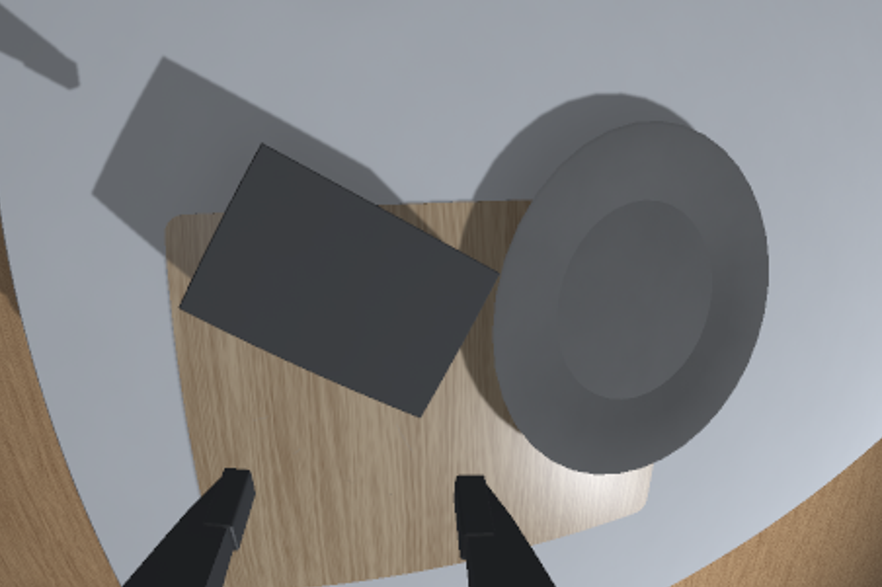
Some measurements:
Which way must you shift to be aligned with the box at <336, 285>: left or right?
I'm going with left.

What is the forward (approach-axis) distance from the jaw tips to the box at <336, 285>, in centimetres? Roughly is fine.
11 cm forward.

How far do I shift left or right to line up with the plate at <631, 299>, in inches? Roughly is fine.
Something like 7 in right.

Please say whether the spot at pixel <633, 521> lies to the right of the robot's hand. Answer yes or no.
yes

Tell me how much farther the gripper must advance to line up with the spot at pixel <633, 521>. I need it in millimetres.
Approx. 183 mm.

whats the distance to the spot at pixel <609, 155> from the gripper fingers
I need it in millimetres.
Close to 267 mm.

